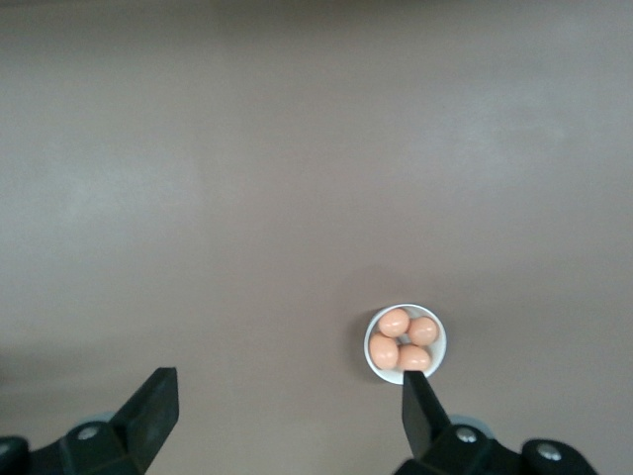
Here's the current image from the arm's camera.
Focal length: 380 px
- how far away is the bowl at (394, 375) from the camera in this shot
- 21.7 inches
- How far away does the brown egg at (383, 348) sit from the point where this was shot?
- 21.5 inches
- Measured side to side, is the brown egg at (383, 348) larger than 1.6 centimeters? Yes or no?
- yes
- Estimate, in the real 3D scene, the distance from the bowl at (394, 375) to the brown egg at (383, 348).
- 1.7 inches
